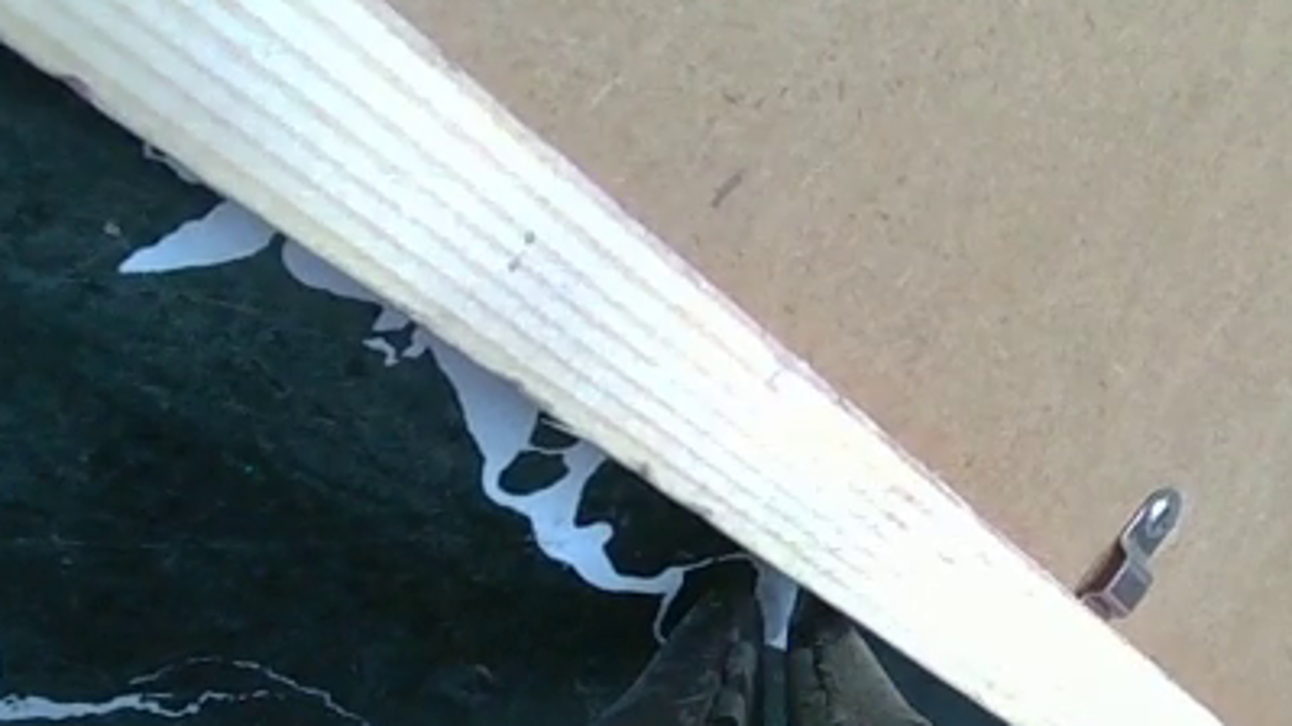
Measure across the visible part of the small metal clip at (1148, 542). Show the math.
Actual size ≈ 1.8 cm
Opposite edges: (1099, 611), (1180, 498)
Size in pixels = √((1180 - 1099)² + (611 - 498)²) = 139 px
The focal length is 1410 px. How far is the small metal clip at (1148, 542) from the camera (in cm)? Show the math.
Distance = focal length × actual size / size in pixels = 1410 × 1.8 / 139 = 18.3 cm
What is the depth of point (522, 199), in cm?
10.6
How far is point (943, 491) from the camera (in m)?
0.149
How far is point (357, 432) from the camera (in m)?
0.117
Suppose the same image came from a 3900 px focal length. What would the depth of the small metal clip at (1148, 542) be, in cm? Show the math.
Distance = focal length × actual size / size in pixels = 3900 × 1.8 / 139 = 50.5 cm
